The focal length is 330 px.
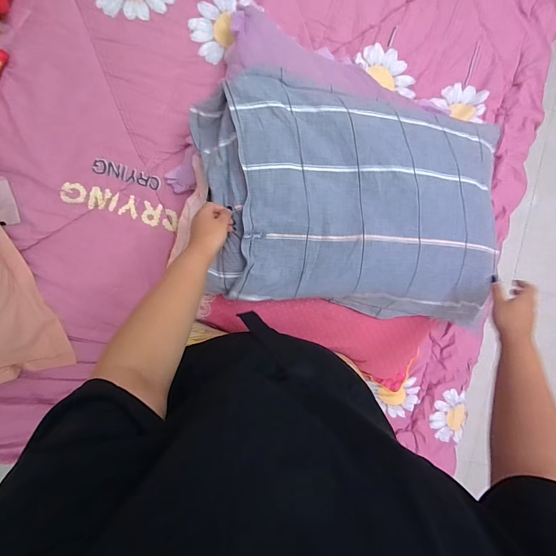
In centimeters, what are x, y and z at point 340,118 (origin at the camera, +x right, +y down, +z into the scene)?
(10.5, -27.0, 56.4)

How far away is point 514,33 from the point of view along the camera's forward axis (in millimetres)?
860

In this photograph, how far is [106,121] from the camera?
731 mm

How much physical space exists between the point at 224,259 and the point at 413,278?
0.336 meters

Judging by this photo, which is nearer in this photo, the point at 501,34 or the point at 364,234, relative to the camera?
the point at 364,234

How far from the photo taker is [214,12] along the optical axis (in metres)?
0.746

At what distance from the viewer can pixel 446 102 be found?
0.832 m

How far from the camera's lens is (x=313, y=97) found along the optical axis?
0.576 metres

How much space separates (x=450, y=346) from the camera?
0.835m

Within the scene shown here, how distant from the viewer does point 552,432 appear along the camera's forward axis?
38.8cm

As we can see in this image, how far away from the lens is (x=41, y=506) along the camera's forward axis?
202 millimetres

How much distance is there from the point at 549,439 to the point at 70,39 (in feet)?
3.526

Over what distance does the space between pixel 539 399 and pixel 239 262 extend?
465 millimetres

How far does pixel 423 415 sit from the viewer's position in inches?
32.66

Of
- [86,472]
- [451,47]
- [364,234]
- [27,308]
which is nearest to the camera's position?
[86,472]

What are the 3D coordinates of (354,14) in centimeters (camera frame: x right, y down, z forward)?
(18.6, -63.7, 80.4)

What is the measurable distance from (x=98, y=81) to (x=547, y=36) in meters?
1.131

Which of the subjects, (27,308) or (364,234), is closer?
(364,234)

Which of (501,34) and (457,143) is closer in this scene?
(457,143)

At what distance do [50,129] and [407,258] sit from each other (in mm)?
771

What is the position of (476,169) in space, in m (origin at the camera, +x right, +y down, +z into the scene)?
(0.376, -0.206, 0.631)

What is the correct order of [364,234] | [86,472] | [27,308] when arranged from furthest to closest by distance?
[27,308]
[364,234]
[86,472]

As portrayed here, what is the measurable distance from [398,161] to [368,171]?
5.6cm
